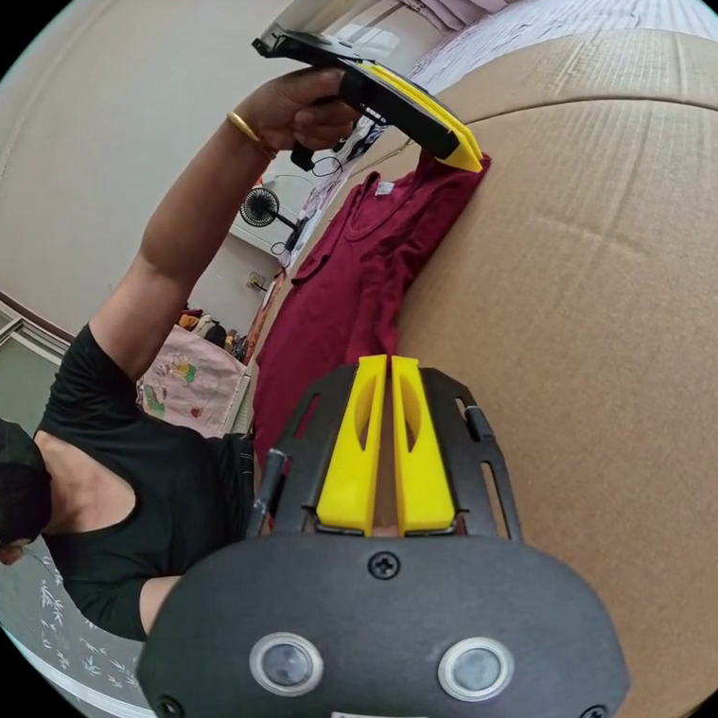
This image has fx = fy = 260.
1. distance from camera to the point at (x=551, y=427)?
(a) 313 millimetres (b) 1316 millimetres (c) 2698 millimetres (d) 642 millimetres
a
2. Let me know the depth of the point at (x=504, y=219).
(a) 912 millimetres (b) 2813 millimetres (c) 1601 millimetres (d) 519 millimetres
d
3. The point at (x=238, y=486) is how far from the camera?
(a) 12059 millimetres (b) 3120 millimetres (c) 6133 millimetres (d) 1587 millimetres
d
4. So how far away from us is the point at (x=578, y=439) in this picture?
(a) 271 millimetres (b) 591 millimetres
a
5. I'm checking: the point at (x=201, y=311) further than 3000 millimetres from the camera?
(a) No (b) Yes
b
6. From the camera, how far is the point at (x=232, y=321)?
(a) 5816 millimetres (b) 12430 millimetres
a
